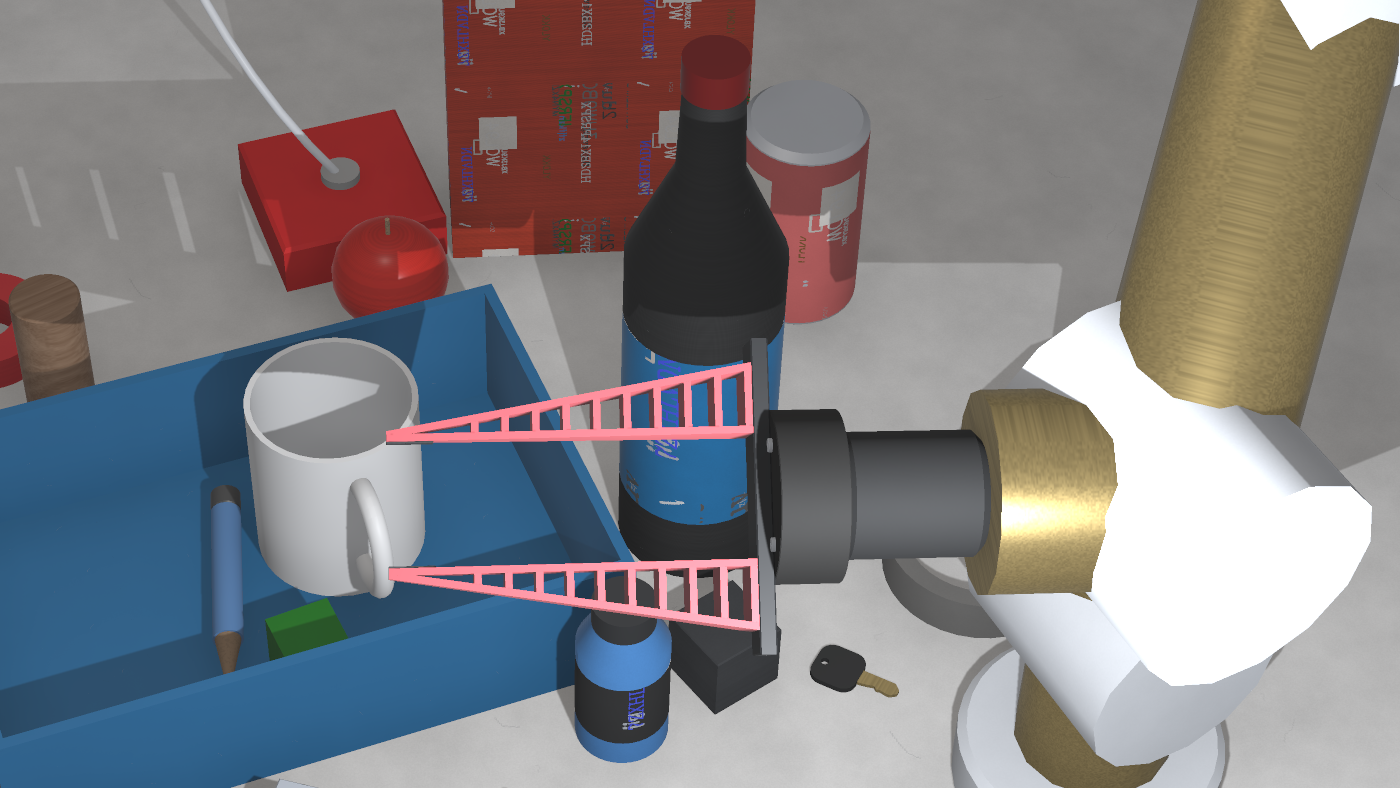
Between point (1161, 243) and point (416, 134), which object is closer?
point (1161, 243)

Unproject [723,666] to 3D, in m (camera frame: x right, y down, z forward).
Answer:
(0.011, 0.127, 1.379)

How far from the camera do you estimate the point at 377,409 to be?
4.775 ft

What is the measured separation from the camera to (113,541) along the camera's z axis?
1.461m

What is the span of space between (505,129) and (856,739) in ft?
1.252

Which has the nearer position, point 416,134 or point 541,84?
point 541,84

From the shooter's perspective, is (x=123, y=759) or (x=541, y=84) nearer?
(x=123, y=759)

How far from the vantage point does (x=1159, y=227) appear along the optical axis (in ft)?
3.350

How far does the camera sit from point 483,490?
4.897 feet

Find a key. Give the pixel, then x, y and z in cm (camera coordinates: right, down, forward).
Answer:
(847, 672), at (7.1, 13.4, 141.9)

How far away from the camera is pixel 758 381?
1.014 meters

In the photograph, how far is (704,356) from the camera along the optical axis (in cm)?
134.9

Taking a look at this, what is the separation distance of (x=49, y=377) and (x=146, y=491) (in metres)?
0.075

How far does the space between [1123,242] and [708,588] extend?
1.134 feet

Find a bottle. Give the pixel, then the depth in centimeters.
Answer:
(698, 317), 133.1 centimeters

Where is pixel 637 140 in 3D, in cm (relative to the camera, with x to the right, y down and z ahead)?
(-3.3, -13.4, 156.4)

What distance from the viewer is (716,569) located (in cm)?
101.5

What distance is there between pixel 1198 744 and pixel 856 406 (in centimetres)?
28.5

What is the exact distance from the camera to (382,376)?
143.5cm
